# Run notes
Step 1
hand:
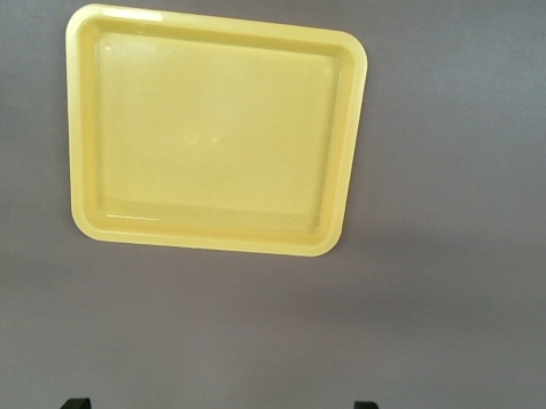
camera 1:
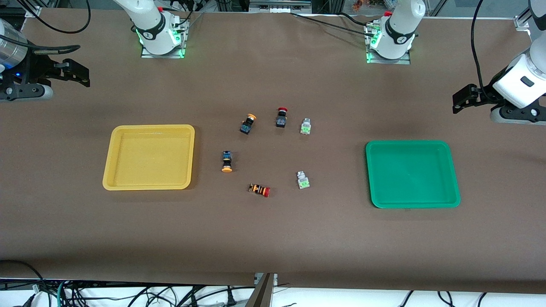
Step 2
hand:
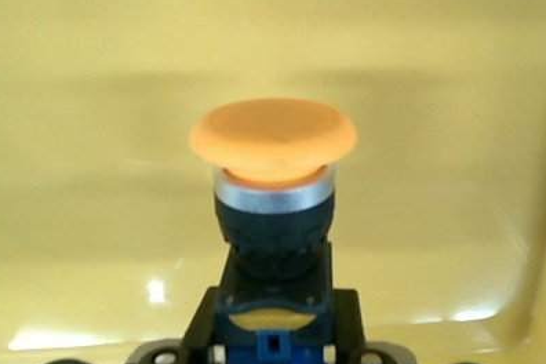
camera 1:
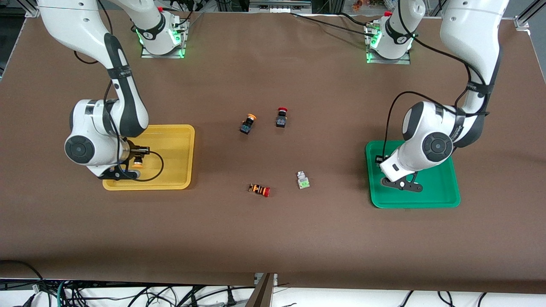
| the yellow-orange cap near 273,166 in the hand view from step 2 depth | 129 mm |
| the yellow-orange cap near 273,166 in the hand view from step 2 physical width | 43 mm |
